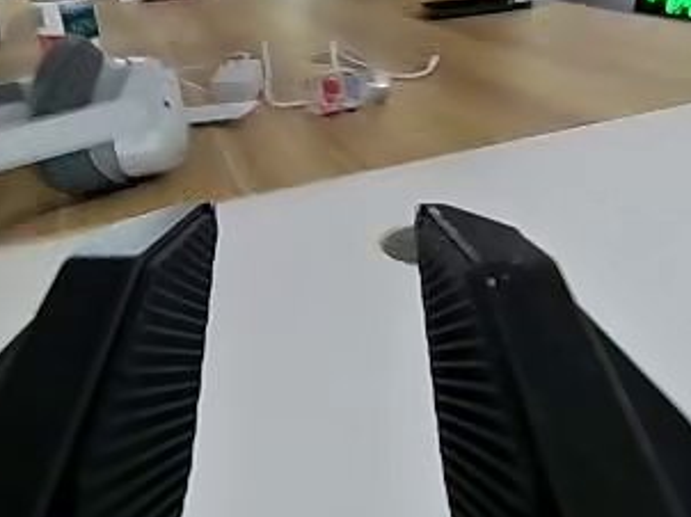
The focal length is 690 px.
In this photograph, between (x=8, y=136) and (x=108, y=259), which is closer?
(x=108, y=259)

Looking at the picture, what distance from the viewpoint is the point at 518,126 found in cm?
56.9

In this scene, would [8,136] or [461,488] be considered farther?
[8,136]

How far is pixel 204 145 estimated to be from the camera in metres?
0.592

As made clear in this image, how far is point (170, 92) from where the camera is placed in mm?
505

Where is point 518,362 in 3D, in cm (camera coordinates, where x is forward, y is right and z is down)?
(6.4, 1.6, 0.9)

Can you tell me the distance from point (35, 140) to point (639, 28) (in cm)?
70.0

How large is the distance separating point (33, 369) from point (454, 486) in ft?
0.149

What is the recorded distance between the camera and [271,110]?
66.4cm

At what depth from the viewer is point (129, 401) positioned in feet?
0.216

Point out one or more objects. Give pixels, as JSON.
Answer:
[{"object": "wooden table", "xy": [559, 72]}]

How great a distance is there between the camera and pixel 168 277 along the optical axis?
7.8cm

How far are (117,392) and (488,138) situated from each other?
1.689ft

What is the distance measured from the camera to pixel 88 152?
476 mm

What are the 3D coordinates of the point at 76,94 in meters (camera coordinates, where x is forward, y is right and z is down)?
(0.470, -0.187, -0.114)

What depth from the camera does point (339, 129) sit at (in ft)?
1.966

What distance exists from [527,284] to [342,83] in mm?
610
